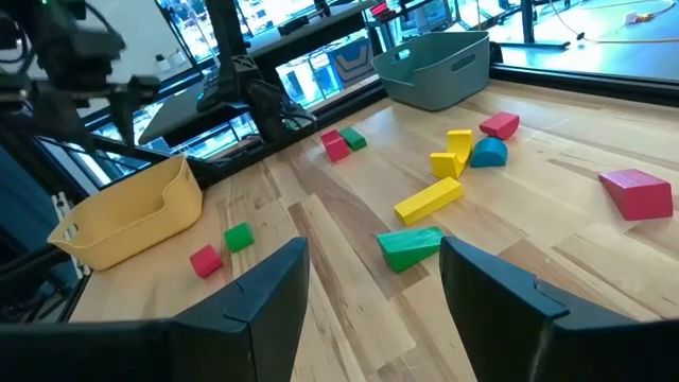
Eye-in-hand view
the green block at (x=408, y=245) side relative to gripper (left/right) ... right
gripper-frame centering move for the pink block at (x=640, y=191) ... 8.4 inches right; 1.4 inches down
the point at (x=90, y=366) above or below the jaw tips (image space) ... below
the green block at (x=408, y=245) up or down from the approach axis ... down
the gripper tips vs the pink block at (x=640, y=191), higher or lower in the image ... lower
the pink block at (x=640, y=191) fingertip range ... 10.4 inches
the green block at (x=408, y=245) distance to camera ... 12.2 inches
